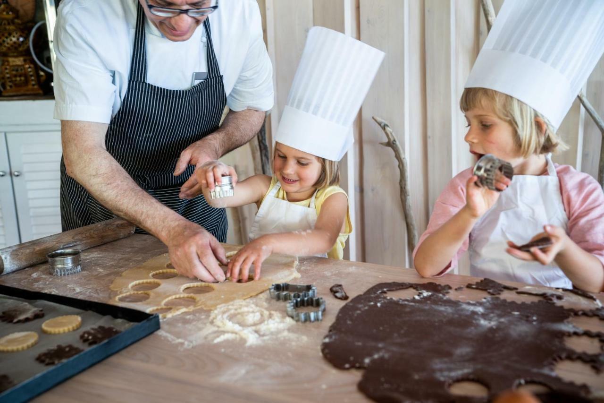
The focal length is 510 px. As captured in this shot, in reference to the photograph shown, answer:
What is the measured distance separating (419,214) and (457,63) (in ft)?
2.46

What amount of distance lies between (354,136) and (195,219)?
1.01 m

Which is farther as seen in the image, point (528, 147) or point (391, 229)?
point (391, 229)

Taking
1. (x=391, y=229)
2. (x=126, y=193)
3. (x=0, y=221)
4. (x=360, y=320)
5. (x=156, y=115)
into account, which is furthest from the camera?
(x=0, y=221)

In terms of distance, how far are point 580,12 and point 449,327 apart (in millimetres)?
977

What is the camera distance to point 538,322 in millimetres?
1032

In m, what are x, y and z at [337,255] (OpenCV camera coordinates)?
(0.13, 0.21, 1.96)

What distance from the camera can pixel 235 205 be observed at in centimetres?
205

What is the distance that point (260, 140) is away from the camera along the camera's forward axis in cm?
282

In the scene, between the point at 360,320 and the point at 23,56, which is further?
the point at 23,56

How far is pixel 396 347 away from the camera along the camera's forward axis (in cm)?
95

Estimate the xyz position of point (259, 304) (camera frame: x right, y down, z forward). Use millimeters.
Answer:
(-101, 247, 1221)

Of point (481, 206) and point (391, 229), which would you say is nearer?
point (481, 206)

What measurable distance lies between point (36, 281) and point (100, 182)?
0.34m

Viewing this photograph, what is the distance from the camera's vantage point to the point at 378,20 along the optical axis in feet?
8.02

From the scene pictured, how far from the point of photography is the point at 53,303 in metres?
1.23

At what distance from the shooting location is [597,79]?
7.05 ft

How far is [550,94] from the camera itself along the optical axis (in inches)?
57.1

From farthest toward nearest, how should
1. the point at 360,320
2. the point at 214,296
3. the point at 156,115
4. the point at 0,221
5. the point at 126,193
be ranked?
the point at 0,221
the point at 156,115
the point at 126,193
the point at 214,296
the point at 360,320

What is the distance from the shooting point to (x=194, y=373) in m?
0.92

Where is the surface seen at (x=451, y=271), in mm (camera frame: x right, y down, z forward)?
(739, 345, 2525)

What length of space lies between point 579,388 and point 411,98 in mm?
1888

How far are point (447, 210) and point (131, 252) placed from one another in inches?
40.8
